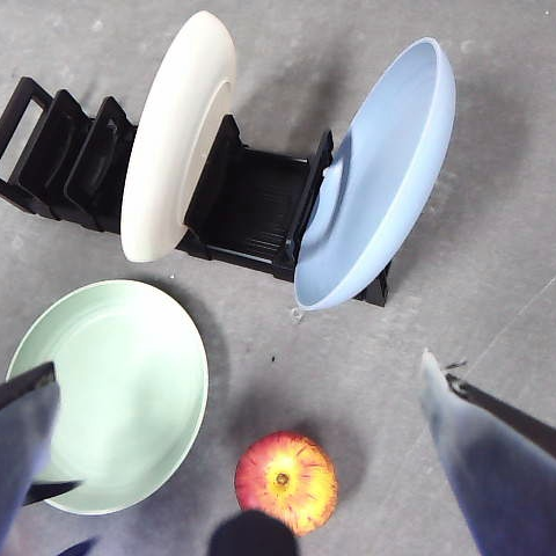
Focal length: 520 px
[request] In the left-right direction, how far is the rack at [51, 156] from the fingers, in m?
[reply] Around 0.185 metres left.
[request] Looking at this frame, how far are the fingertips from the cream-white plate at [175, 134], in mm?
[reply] My estimate: 235 millimetres.
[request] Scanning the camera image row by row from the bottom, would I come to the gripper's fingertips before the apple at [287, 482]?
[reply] No.
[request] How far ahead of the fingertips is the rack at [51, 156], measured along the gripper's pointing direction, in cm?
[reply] Looks like 39.4 centimetres.
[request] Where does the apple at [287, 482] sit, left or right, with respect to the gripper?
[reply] I'm going with right.
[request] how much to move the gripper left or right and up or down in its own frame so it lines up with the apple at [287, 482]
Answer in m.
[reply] Go 0.029 metres right and 0.187 metres down.
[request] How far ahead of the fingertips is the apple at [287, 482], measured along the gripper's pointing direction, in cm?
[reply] Still 16.5 centimetres.
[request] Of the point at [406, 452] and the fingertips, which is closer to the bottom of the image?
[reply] The point at [406, 452] is nearer the bottom of the image than the fingertips.
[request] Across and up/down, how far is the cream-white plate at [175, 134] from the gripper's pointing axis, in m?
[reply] You'd move 0.044 metres left and 0.036 metres up.
